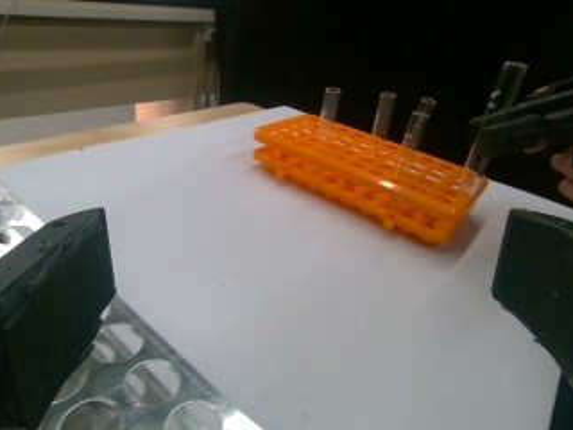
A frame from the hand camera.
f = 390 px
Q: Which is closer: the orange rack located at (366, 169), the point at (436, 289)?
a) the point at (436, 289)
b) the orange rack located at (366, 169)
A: a) the point at (436, 289)
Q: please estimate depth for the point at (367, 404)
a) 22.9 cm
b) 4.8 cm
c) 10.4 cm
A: a) 22.9 cm
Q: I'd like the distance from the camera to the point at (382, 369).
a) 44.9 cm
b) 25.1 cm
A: b) 25.1 cm
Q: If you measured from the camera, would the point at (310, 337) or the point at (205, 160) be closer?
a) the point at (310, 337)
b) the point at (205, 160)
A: a) the point at (310, 337)
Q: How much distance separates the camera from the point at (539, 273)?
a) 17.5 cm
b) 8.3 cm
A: b) 8.3 cm
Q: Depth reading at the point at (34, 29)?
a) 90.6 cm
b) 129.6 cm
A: b) 129.6 cm
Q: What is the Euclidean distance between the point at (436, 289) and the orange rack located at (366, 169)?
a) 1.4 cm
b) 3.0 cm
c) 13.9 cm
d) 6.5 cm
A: c) 13.9 cm
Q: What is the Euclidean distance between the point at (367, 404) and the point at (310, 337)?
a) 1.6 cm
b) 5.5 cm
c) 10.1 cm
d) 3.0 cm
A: b) 5.5 cm
